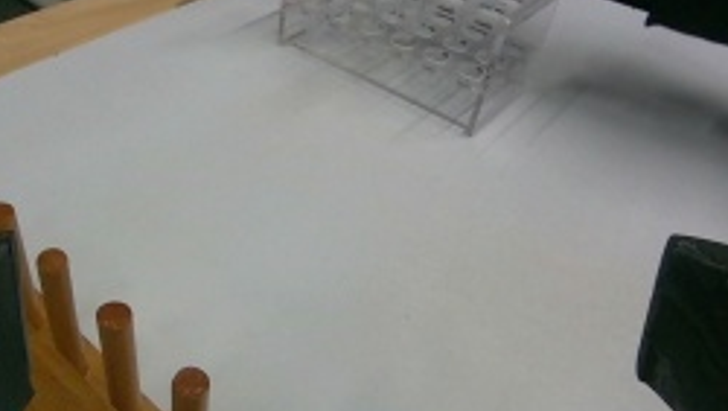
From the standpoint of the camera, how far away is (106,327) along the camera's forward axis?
0.546ft

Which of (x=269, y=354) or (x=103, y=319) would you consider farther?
(x=269, y=354)

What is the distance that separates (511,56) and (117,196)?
24.2 centimetres

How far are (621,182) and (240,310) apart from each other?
0.24m

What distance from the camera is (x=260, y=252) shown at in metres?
0.30

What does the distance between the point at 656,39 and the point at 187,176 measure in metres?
0.40

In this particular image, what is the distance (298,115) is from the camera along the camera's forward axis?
15.23 inches

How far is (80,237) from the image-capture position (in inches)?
11.15

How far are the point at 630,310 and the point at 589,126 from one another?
0.504ft

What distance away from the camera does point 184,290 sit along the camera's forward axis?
27.1 cm

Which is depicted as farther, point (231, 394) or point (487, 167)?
point (487, 167)

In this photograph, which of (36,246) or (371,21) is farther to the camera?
(371,21)

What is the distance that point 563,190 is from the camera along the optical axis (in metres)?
0.37

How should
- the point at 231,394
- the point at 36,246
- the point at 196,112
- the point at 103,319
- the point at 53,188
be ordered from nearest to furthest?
1. the point at 103,319
2. the point at 231,394
3. the point at 36,246
4. the point at 53,188
5. the point at 196,112

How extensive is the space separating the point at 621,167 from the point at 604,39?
172 millimetres

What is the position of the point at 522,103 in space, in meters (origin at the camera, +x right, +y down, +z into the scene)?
(0.102, -0.067, 0.439)

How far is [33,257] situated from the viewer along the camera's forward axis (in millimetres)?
269

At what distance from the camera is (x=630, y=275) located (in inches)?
12.97

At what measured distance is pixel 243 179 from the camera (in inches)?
13.15

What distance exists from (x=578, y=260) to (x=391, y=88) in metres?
0.16

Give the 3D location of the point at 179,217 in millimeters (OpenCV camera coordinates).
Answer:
(-92, 6, 305)

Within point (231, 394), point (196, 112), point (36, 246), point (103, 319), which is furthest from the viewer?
point (196, 112)

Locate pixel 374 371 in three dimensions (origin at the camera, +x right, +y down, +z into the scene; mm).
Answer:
(4, 68, 259)
